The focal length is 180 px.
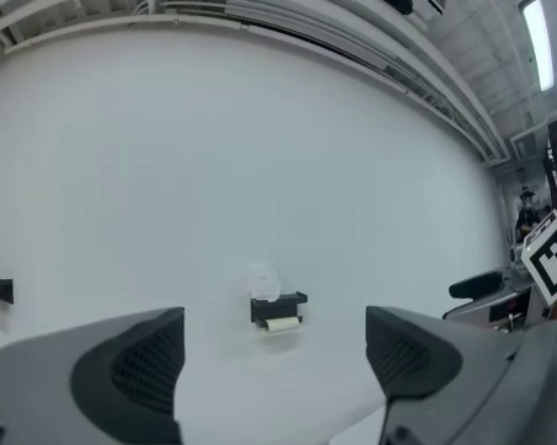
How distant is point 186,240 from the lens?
551 millimetres

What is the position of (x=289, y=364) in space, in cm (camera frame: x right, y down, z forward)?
(4.0, 51.8, 57.8)

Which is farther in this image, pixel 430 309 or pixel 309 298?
pixel 430 309

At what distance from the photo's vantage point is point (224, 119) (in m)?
0.671

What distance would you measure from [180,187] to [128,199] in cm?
18.1

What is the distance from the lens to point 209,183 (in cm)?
60.7

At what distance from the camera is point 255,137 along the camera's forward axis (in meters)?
0.699

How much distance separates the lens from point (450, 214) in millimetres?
1129

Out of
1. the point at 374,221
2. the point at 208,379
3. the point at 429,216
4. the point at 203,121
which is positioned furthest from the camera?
the point at 429,216

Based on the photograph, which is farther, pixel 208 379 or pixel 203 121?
pixel 203 121

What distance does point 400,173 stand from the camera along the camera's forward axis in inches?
38.15

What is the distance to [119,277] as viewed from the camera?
0.463m

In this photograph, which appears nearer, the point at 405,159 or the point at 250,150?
the point at 250,150

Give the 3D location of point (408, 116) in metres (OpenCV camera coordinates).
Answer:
(1.068, -0.868, 1.197)

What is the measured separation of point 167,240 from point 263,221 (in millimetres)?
324

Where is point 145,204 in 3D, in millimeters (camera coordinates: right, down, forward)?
(-433, -57, 527)

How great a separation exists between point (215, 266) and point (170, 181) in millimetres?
324

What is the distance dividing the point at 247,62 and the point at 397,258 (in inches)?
50.50

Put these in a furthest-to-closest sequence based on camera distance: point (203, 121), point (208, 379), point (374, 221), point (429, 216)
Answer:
point (429, 216), point (374, 221), point (203, 121), point (208, 379)

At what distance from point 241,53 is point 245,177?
2.523 ft

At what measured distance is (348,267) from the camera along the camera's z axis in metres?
0.724

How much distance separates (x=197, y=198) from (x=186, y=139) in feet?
0.783

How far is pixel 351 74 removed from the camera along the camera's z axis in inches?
41.24
